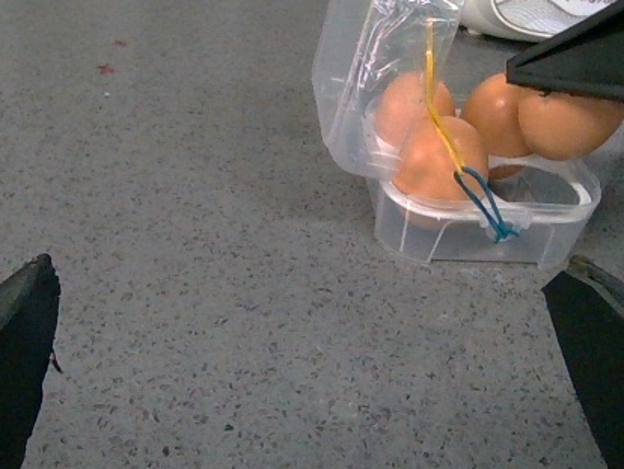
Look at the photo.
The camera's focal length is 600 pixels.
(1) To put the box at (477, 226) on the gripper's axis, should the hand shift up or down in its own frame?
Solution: Down
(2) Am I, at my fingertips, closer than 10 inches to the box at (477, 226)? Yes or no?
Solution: Yes
